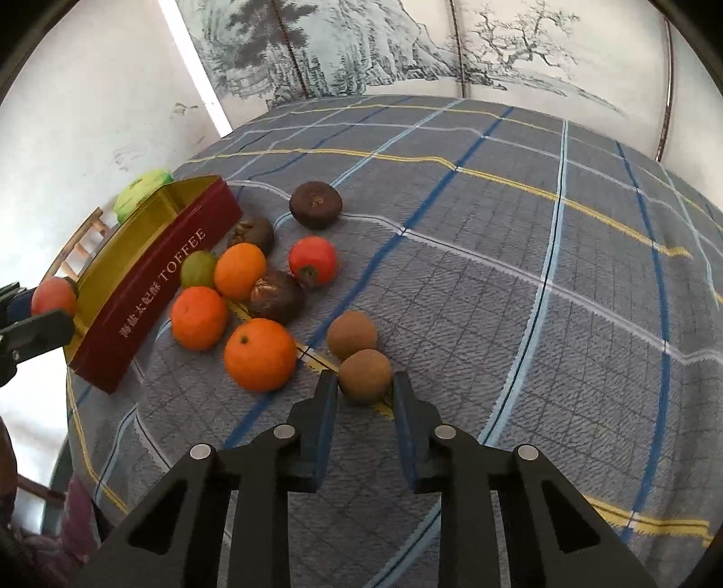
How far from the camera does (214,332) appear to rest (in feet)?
0.511

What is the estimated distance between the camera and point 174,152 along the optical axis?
2.819ft

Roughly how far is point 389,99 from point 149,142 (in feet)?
3.321

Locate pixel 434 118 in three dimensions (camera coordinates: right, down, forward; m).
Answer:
(0.108, -0.284, 0.341)

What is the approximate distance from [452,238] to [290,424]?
0.155m

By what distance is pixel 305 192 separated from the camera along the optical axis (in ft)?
0.665

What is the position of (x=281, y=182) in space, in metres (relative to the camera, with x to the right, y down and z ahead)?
(-0.093, -0.142, 0.286)

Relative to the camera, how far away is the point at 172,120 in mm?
772

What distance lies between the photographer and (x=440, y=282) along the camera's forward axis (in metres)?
0.161

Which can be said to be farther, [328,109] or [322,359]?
[328,109]

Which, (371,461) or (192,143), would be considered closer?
(371,461)

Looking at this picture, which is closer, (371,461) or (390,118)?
(371,461)

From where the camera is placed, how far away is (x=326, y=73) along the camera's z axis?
1.964 ft

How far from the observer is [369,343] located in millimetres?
130

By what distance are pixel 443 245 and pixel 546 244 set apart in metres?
0.078

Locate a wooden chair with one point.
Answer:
(71,245)

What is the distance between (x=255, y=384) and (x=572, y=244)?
22.6cm

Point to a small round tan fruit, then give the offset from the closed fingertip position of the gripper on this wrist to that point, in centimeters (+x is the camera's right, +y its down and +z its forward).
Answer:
(365, 376), offset (0.0, -0.8, -1.7)

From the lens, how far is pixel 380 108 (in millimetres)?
420
